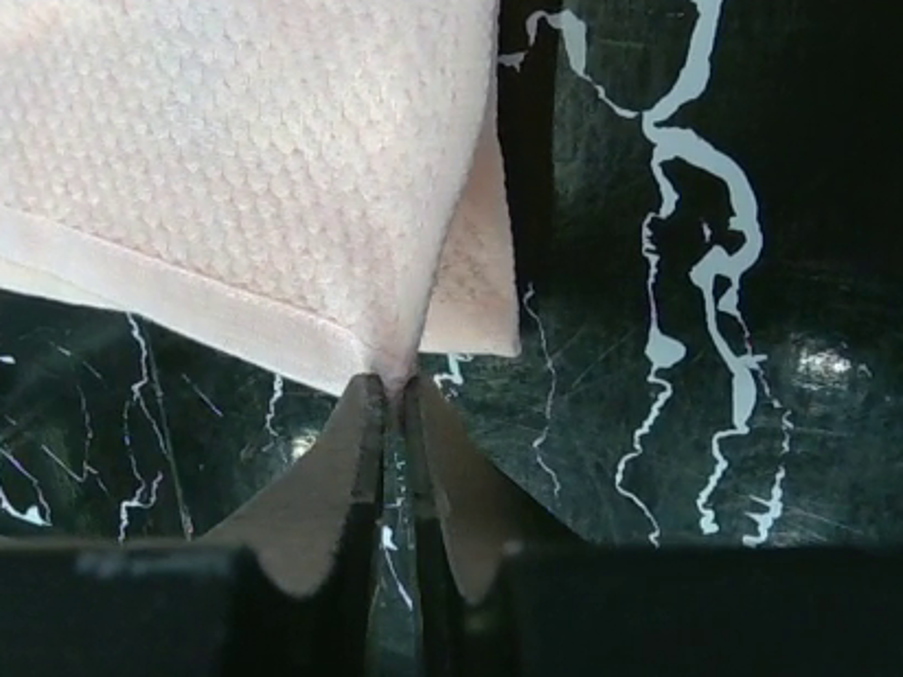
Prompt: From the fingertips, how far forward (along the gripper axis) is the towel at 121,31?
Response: 7.0 cm

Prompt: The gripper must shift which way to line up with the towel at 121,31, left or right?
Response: left

